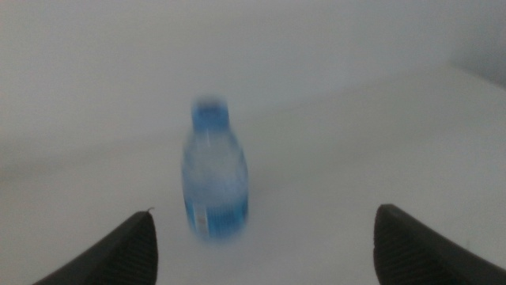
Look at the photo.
**Question:** Is the bottle at (x=213, y=191) positioned to the left or right of the gripper in this frame?
(A) left
(B) right
**Answer:** (A)

**Question:** How far ahead of your fingertips is the bottle at (x=213, y=191), counting only the way the gripper faces?
(A) 11.7 centimetres
(B) 19.1 centimetres
**Answer:** (B)

